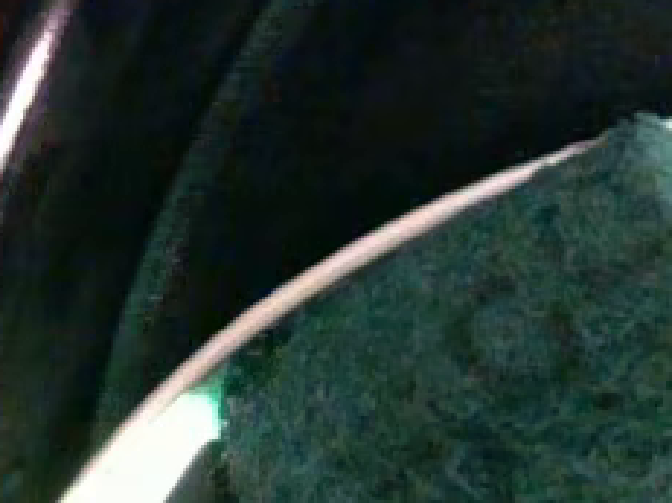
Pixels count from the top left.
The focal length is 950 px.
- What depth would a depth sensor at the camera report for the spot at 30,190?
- Roughly 95 mm.
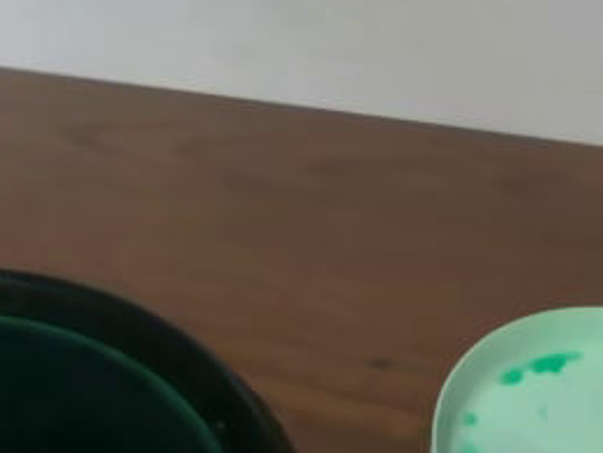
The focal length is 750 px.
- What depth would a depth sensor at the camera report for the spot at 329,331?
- Roughly 382 mm.
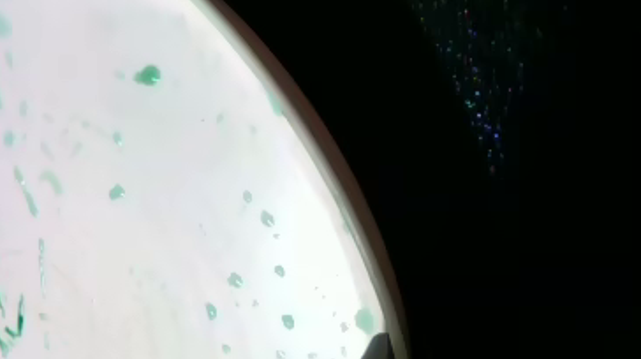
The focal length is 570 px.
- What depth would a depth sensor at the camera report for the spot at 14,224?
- Roughly 129 mm.
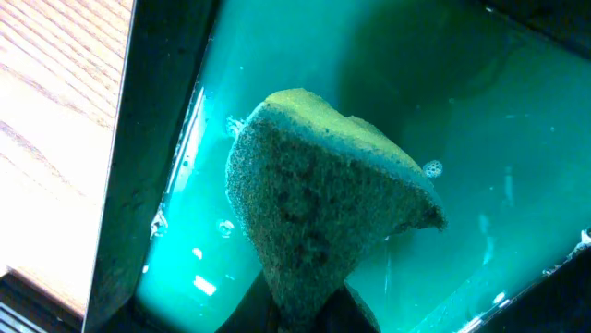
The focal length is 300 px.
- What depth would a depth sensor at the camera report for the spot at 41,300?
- Roughly 261 mm.
